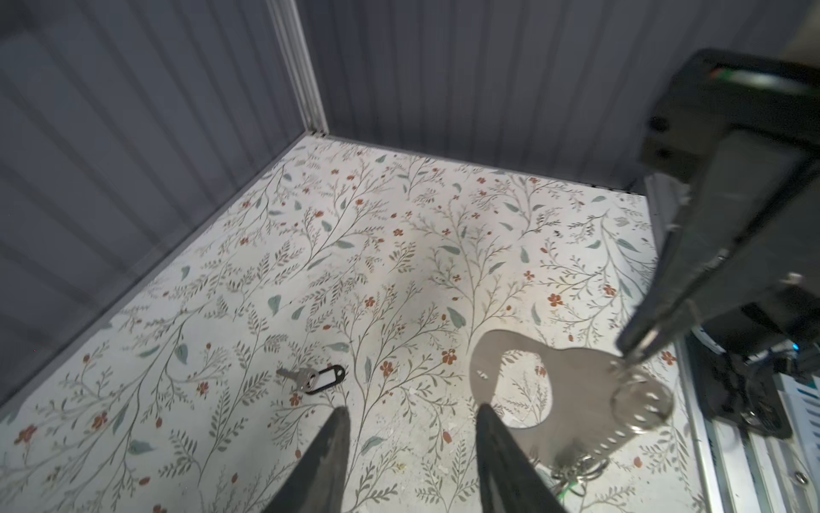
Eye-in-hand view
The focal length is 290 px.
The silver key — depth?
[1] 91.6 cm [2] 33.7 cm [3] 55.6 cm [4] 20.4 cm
2
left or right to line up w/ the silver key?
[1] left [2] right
1
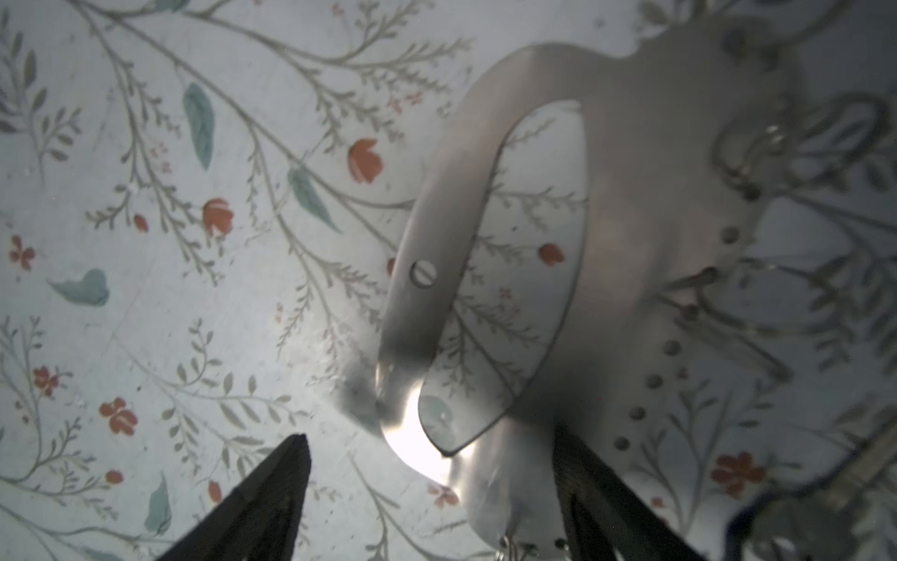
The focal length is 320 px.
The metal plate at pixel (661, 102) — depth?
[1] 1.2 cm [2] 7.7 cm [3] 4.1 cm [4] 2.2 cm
2
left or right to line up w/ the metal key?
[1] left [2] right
2
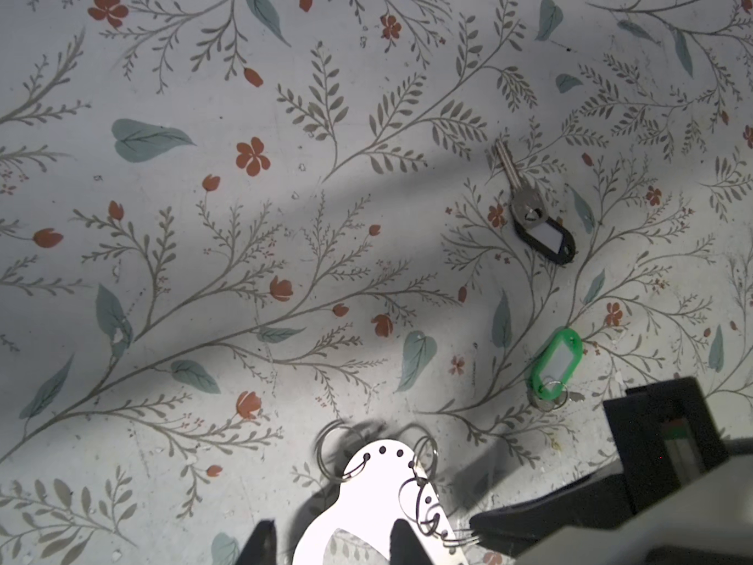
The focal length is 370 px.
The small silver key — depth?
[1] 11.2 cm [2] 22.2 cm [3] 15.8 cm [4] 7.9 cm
2
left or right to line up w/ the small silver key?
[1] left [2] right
2
